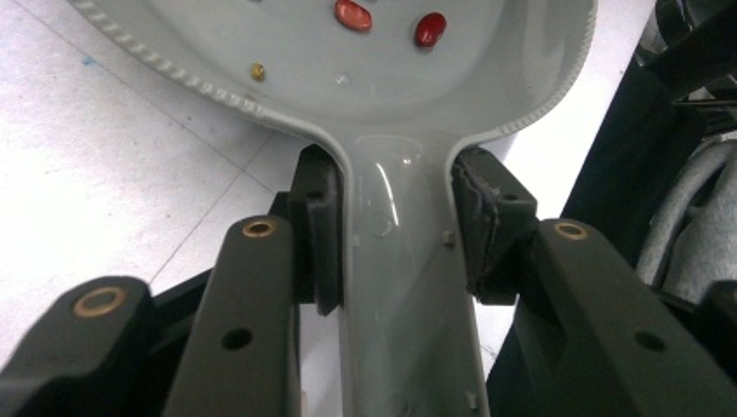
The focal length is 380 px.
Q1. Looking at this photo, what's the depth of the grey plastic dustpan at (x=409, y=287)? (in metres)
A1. around 0.085 metres

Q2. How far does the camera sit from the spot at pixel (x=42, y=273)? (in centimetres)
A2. around 9.2 centimetres

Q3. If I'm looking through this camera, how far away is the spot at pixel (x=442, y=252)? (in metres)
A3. around 0.088 metres

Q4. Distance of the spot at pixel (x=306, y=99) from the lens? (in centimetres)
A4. around 11.3 centimetres

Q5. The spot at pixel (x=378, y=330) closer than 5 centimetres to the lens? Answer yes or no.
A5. no

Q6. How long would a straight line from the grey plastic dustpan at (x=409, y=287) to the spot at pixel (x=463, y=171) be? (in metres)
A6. around 0.031 metres

